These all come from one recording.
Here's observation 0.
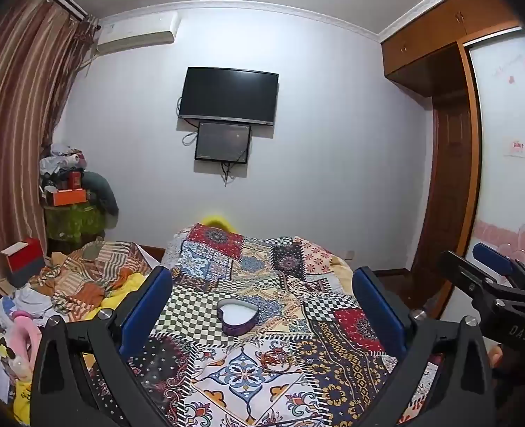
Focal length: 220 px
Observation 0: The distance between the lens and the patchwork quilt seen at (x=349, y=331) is 44 centimeters.
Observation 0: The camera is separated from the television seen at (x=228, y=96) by 141 centimeters.
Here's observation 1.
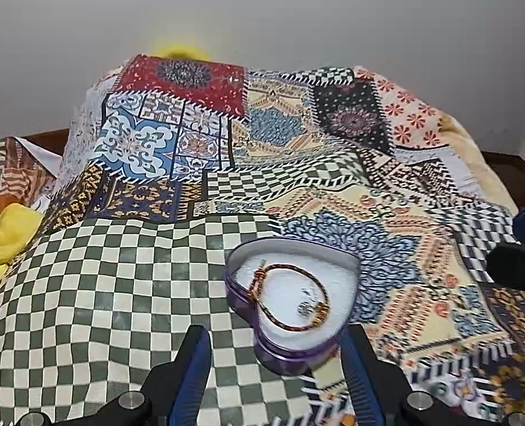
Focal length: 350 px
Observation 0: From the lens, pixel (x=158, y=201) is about 160 centimeters away.
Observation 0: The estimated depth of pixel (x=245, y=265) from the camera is 87 centimeters.
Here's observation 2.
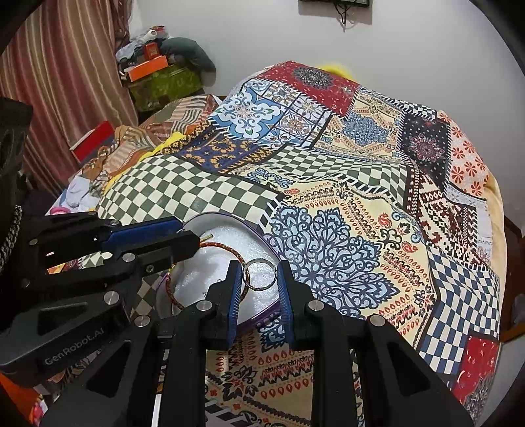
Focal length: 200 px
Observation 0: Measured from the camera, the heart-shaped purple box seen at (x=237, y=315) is 45 centimeters away.
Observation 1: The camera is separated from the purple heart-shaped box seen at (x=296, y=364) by 21 centimeters.
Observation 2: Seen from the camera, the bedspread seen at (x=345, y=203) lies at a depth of 20 centimeters.
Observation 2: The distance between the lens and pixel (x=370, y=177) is 22 centimeters.
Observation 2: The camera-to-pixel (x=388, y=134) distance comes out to 38 centimeters.
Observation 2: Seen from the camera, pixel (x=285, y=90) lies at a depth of 39 centimeters.
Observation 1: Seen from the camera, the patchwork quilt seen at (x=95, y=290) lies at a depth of 24 centimeters.
